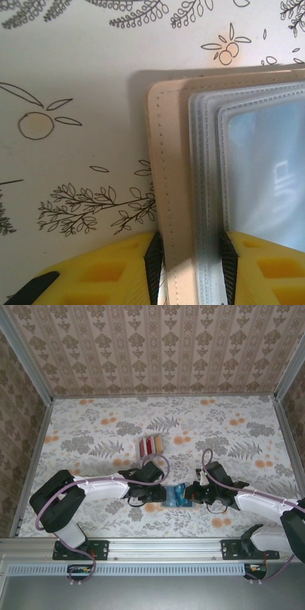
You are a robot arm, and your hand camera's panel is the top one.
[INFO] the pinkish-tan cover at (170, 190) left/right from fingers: left 0.7 centimeters
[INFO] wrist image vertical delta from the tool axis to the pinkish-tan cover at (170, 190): up 2.4 centimeters
